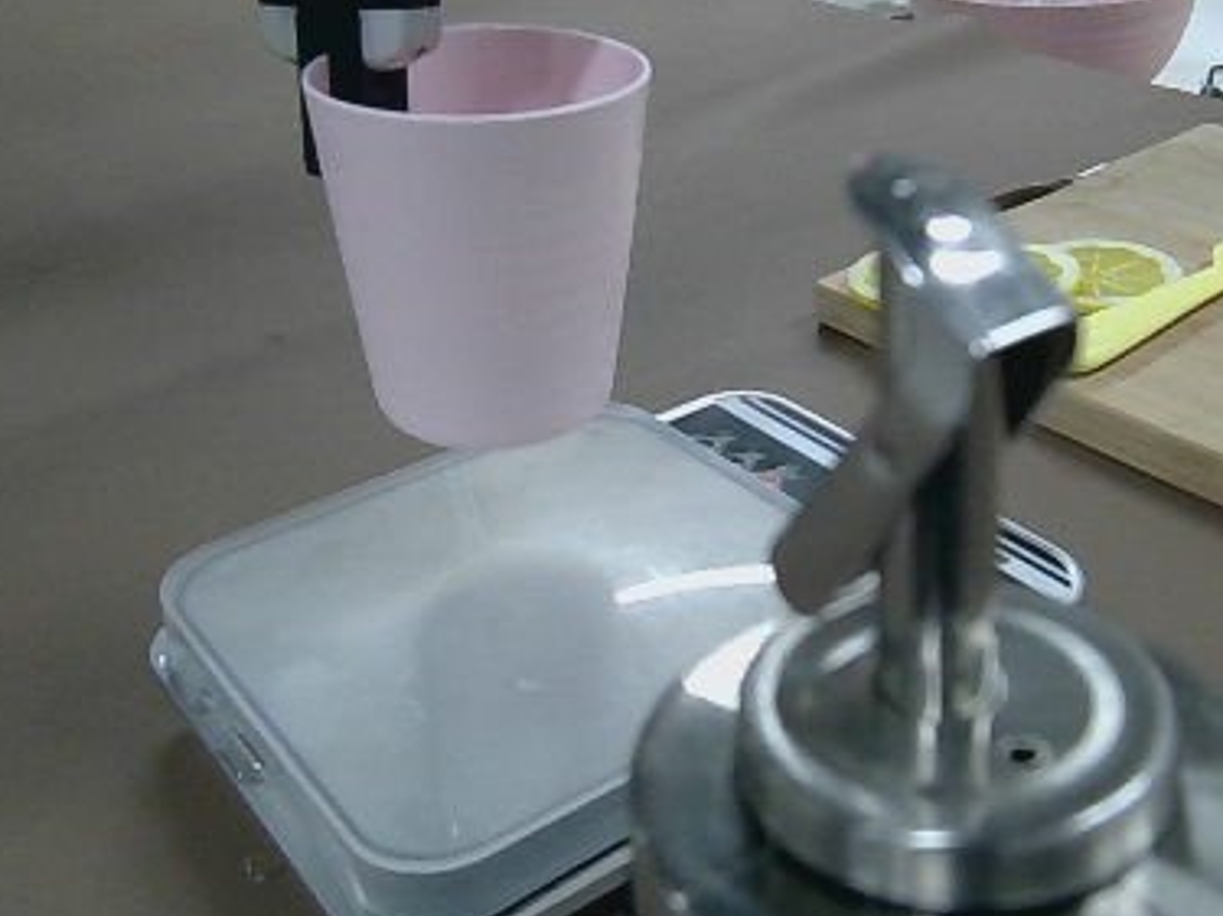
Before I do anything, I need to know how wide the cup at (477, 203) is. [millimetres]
roughly 64 mm
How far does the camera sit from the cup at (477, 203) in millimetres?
Approximately 307 mm.
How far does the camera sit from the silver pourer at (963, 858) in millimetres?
It's roughly 126 mm from the lens.
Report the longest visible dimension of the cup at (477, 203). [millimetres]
About 99 mm, I think.
